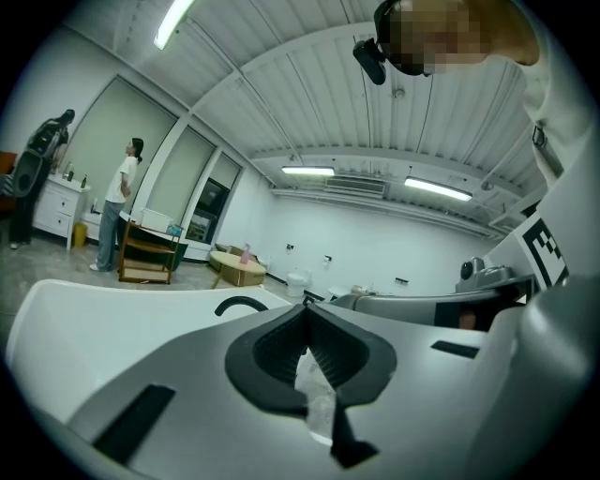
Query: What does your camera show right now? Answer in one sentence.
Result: A fisheye view past a black and grey gripper into a bright white room, with two people standing by the windows on the left and another person leaning in close at the upper right.
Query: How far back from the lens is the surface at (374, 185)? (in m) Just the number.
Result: 2.45
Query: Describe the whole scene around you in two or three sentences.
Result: I'm in a white room with a corrugated ceiling, long bright lights and large windows with shades on the left. Two people stand near a white chest of drawers and a wooden rack, and a round table sits further back. My black and grey gripper fills the foreground, and someone in a white top, their face blurred out, is close by at the upper right.
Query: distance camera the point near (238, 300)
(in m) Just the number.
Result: 0.34
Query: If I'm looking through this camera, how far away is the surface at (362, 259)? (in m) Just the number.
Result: 3.02
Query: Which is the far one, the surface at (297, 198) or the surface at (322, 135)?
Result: surface at (297, 198)
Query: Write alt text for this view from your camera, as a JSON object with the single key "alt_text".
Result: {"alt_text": "Fisheye view over a black and grey gripper in a white room, with two people standing near shaded windows and a third person close to the camera with a blurred face."}
